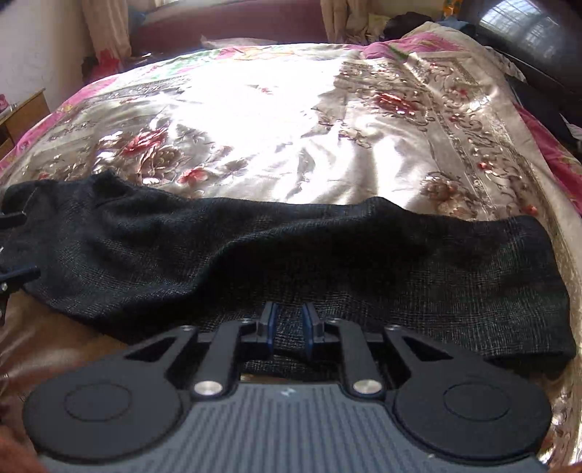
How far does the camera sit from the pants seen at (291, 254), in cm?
Its depth is about 20.9cm.
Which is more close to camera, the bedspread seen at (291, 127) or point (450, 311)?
It's point (450, 311).
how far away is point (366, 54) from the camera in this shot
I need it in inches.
Estimated at 24.9in.
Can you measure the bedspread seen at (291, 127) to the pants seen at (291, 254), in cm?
About 27.2cm apart.
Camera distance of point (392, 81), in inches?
19.9in or so.
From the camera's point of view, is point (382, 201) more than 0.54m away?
no
